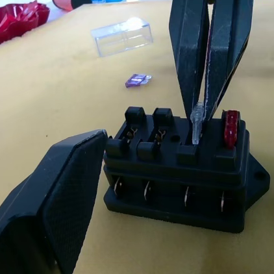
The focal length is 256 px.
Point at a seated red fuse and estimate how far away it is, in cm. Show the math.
Position in the image: (230, 128)
Edges: (230, 149), (232, 110)
Apparent size = sqrt((232 - 230)^2 + (149 - 110)^2) = 39 px
True size: about 1.6 cm
Depth = focal length * true size / apparent size = 256 * 1.6 / 39 = 10.5 cm
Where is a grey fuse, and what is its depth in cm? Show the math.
Position in the image: (197, 121)
Edges: (197, 103), (197, 144)
Apparent size = 144 - 103 = 41 px
True size: about 1.9 cm
Depth = focal length * true size / apparent size = 256 * 1.9 / 41 = 11.9 cm
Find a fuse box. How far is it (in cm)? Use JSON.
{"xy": [179, 177], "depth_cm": 11.0}
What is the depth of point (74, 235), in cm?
6.9
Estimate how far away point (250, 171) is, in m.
0.123
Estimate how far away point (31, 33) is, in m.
0.446
